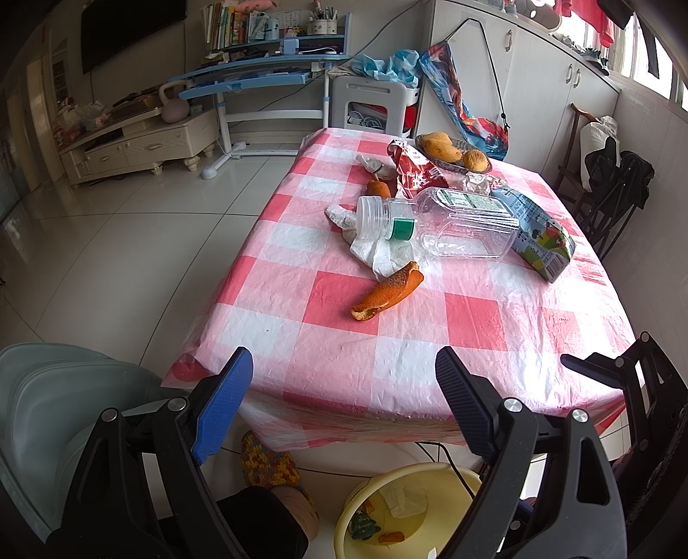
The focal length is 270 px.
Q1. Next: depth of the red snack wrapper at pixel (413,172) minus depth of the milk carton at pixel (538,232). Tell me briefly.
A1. Approximately 94 millimeters.

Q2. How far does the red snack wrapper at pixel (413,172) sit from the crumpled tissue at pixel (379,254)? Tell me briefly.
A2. Around 162 millimeters, point to point.

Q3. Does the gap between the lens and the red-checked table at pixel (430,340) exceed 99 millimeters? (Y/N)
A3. Y.

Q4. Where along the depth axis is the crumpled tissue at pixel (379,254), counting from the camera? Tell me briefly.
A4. About 231 millimeters from the camera.

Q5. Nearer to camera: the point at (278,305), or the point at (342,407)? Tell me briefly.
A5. Should be the point at (342,407).

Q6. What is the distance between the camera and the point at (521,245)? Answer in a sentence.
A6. I'd say 255 millimeters.

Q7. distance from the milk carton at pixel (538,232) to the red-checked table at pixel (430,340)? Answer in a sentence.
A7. It comes to 181 millimeters.

